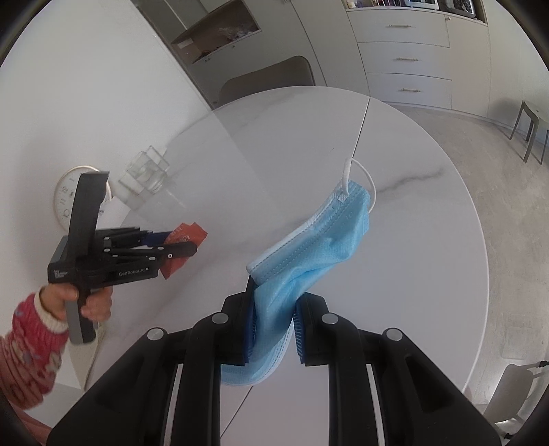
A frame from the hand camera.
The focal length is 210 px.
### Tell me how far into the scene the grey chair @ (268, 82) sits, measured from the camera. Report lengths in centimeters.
The depth is 67.5 centimeters.

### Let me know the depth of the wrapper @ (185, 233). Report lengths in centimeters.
Roughly 26.0 centimeters.

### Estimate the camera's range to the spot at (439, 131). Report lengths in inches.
The camera is 44.9 inches from the spot at (439, 131).

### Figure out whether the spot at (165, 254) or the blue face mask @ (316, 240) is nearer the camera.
The blue face mask @ (316, 240), I think.

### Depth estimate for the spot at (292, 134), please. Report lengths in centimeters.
About 44.7 centimeters.

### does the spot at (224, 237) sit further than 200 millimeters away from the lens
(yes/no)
yes

